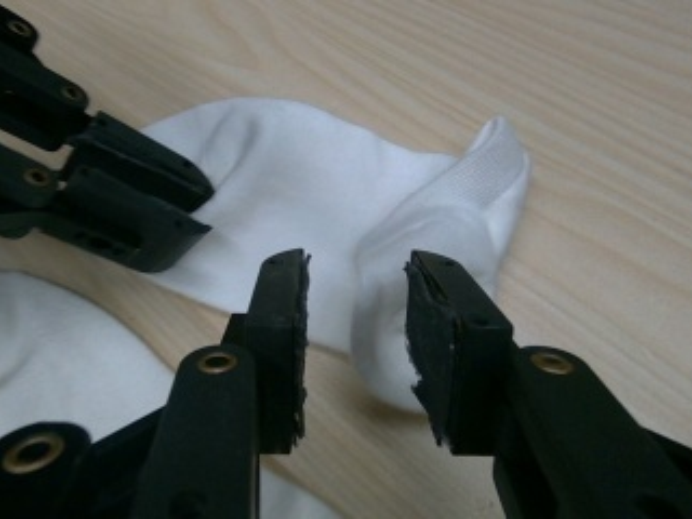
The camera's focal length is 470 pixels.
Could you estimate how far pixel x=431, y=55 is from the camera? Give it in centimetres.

20.0

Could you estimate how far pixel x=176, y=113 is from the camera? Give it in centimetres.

17.5

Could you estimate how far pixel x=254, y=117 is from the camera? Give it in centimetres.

16.5

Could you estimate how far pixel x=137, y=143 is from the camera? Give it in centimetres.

13.7

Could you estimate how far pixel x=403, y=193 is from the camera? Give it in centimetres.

16.2

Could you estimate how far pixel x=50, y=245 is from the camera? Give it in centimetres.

15.5

